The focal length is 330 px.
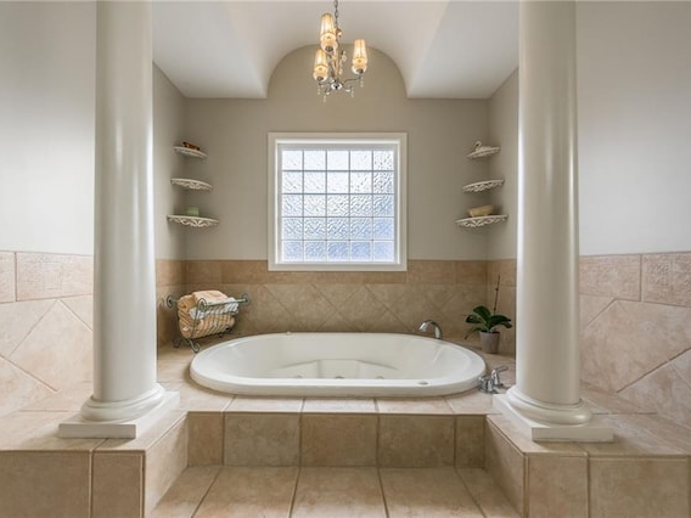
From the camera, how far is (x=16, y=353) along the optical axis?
124 cm

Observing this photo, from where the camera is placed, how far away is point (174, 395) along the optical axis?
135 centimetres

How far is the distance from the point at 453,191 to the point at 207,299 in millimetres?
2006

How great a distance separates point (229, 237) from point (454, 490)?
2.17 metres

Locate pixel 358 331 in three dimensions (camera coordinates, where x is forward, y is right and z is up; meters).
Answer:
(2.60, 0.10, -0.57)

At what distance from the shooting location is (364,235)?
9.00ft

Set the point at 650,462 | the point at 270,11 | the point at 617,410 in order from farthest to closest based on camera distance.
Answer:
the point at 270,11 > the point at 617,410 > the point at 650,462

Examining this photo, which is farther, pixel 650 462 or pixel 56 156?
pixel 56 156

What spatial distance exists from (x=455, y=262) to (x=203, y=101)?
2369 millimetres

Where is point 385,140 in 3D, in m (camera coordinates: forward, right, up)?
(2.66, 0.31, 0.95)

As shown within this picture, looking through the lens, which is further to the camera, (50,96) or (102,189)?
(50,96)

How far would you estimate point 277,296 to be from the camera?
2.59m

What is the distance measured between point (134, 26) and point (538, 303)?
1770mm

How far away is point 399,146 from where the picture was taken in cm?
266

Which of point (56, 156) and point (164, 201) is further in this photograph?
point (164, 201)

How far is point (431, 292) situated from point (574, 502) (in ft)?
5.39

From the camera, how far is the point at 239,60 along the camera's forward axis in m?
2.15

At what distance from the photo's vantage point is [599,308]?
1597 millimetres

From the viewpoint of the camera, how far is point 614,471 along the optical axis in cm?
106

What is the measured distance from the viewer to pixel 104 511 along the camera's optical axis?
1035 mm

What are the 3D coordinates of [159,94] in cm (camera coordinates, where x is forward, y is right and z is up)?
(224, -128, 113)

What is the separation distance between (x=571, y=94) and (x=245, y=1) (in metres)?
1.84

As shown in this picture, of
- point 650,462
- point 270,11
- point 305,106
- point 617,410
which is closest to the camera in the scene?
point 650,462
